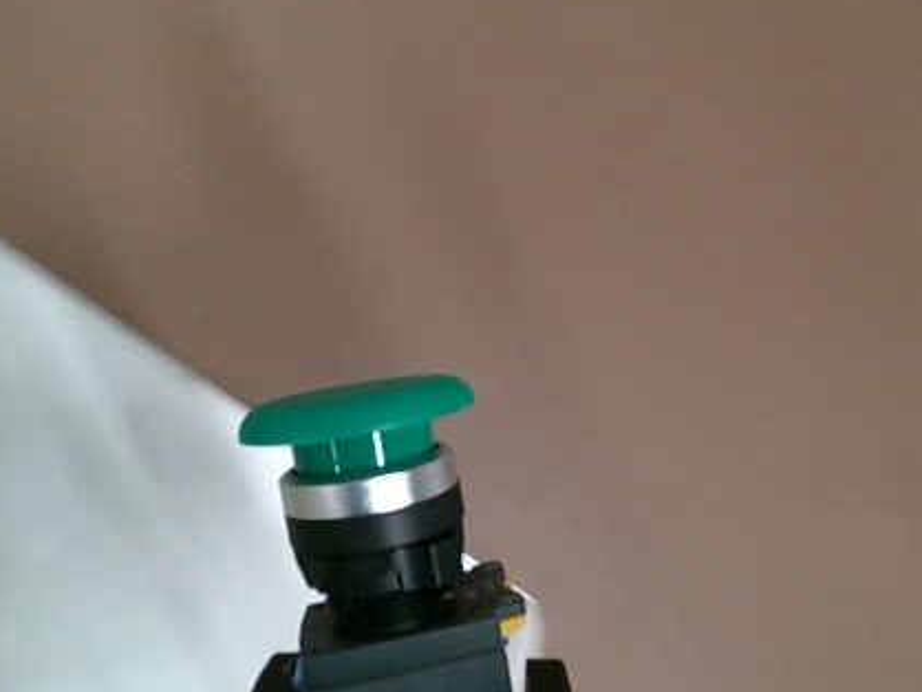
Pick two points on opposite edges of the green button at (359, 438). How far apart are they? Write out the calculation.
Real size ≈ 1.5 cm
Opposite edges: (351, 387), (365, 474)
Size in the image = sqrt((365 - 351)^2 + (474 - 387)^2) = 88 px
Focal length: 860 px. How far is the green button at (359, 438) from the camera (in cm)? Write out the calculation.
Depth = focal length * real size / size in the image = 860 * 1.5 / 88 = 14.7 cm
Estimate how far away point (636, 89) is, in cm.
44.4
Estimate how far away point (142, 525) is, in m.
0.348
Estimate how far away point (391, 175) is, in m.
0.414
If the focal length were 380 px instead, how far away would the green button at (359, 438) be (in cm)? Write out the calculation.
Depth = focal length * real size / size in the image = 380 * 1.5 / 88 = 6.5 cm
